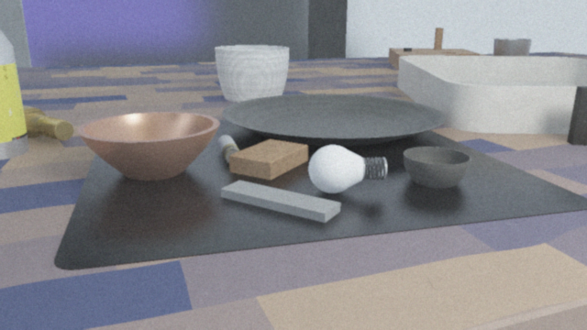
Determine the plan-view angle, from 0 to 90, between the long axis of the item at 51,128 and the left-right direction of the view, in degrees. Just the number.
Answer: 35
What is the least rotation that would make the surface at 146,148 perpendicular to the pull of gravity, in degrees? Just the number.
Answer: 63
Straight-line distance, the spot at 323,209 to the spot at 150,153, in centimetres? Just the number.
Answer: 13.0
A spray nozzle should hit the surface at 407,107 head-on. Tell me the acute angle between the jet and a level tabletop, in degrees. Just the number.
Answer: 65
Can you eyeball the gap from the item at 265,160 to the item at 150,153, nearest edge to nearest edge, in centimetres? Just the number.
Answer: 1.9
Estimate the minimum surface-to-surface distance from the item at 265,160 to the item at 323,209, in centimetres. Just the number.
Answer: 2.5
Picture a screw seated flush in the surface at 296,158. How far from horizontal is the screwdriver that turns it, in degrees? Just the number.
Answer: 0
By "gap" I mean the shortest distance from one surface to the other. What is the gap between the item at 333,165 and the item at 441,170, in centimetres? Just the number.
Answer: 2.3
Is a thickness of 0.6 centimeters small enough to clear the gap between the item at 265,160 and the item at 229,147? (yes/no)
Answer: no
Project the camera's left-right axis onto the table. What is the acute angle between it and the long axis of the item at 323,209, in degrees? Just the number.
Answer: 31
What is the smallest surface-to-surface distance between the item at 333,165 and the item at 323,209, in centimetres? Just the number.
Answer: 1.5
